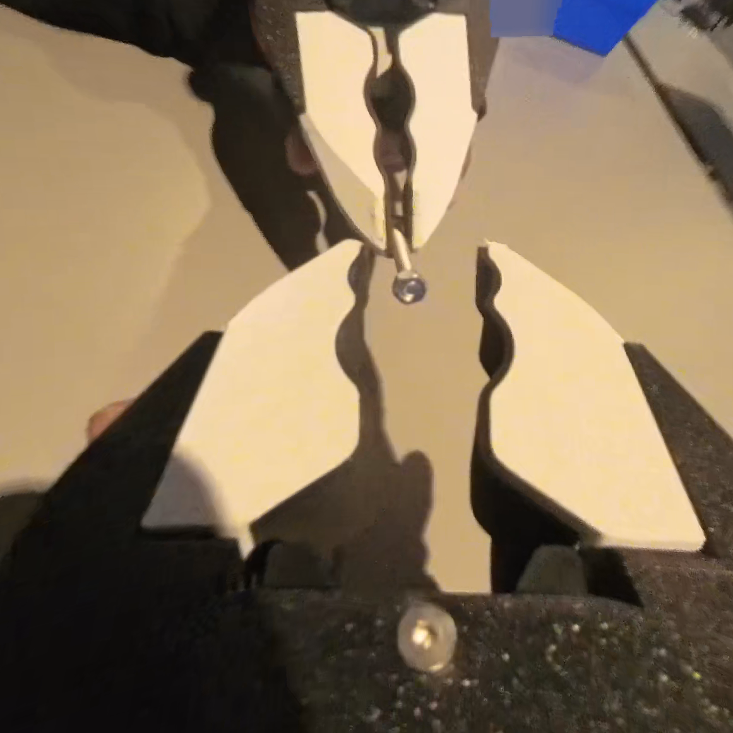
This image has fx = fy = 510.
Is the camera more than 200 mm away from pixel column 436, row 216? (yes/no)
no
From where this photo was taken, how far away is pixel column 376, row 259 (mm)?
250
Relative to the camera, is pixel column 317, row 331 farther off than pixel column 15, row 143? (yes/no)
no
